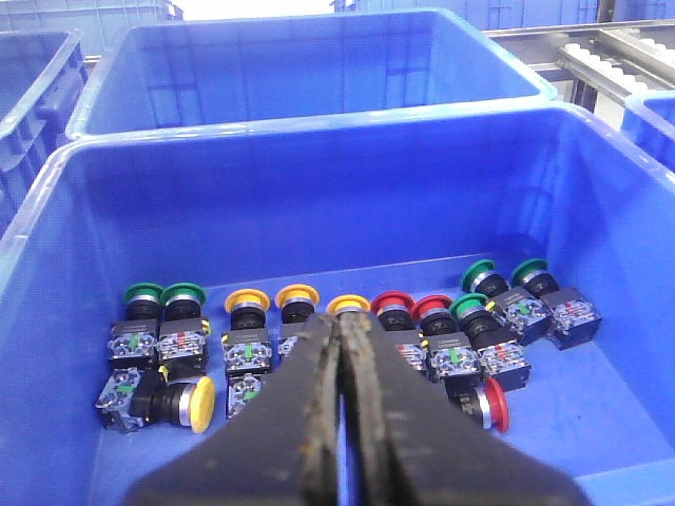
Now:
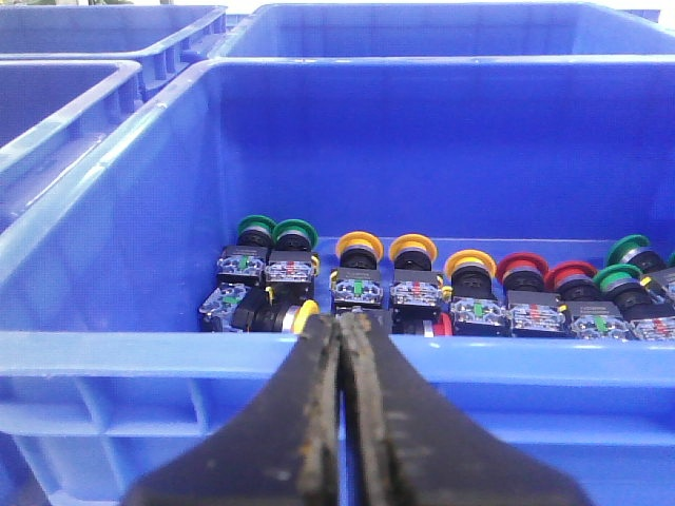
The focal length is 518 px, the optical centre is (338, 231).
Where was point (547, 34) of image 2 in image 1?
[407, 40]
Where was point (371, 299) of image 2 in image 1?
[261, 362]
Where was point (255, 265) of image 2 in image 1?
[146, 341]
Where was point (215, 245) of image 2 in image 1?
[103, 322]
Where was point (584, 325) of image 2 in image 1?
[442, 359]
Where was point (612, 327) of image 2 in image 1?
[463, 358]
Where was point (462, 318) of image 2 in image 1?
hidden
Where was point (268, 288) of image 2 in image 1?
[161, 367]
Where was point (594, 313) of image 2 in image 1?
[449, 346]
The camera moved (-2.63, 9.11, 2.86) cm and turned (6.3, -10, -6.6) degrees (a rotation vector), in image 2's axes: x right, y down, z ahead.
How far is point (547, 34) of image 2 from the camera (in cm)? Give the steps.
Match in image 1: (407, 40)
Lens distortion: small
Without the rotation = (407, 40) rotated by (-6.3, 10, 6.6) degrees = (517, 110)
Disparity in y = 110 - 34 = 76 px
Pixels from centre = 110 - 231 = -121 px
Depth = (focal length * move down - pixels from centre * move ahead) / disparity = (518 * 9.11 - (-121) * 2.86) / 76 = (4718.98 - (-346.06)) / 76 = 5065.04 / 76 = 66.6 cm
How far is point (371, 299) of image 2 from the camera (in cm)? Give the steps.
Match in image 1: (261, 362)
Lens distortion: small
Without the rotation = (261, 362) rotated by (-6.3, 10, 6.6) degrees = (333, 418)
Disparity in y = 418 - 299 = 119 px
Pixels from centre = 418 - 231 = 187 px
Depth = (focal length * move down - pixels from centre * move ahead) / disparity = (518 * 9.11 - 187 * 2.86) / 119 = (4718.98 - 534.82) / 119 = 4184.16 / 119 = 35.2 cm
